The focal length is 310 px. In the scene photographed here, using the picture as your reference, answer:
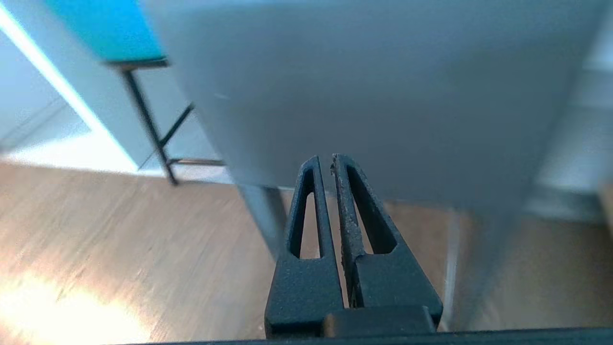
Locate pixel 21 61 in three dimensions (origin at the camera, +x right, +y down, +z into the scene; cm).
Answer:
(-169.2, -65.6, 180.7)

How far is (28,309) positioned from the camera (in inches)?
40.44

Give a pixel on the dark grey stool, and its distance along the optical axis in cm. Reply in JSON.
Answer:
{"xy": [363, 95], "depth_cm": 26.8}

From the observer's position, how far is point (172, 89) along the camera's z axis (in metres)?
1.540

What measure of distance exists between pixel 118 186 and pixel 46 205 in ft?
1.116

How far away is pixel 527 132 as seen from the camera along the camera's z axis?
0.241 metres

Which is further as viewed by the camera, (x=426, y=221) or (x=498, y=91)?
(x=426, y=221)

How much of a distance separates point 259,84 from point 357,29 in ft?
0.364

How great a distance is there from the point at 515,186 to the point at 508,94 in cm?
10.3

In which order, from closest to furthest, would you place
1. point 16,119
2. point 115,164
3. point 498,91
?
point 498,91
point 115,164
point 16,119

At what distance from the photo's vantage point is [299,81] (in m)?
0.281

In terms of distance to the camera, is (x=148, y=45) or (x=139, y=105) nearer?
(x=148, y=45)

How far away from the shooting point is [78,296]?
1026 mm

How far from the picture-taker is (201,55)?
29.7 cm

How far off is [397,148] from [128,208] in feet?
4.200

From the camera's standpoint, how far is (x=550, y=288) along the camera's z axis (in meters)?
0.770

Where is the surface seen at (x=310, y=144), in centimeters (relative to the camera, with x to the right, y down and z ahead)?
(0.1, -3.1, 33.5)

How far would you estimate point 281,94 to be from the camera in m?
0.299
